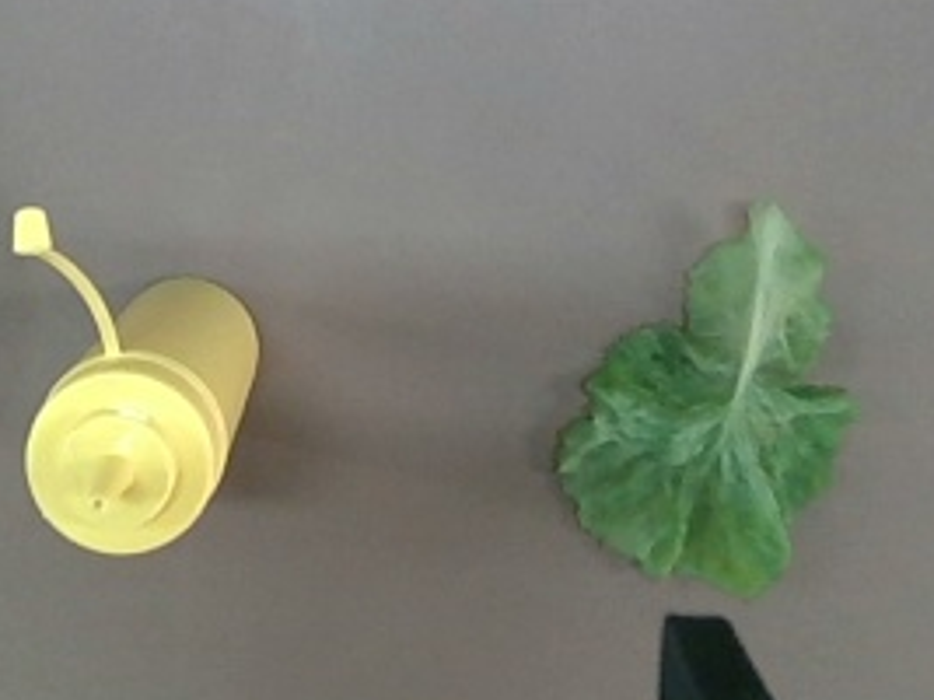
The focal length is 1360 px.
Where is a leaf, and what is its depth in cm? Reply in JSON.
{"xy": [694, 456], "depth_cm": 58.2}
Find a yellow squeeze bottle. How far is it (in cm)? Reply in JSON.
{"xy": [134, 428], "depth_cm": 42.5}
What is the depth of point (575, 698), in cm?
60.9
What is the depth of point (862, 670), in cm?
60.5
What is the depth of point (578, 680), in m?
0.608
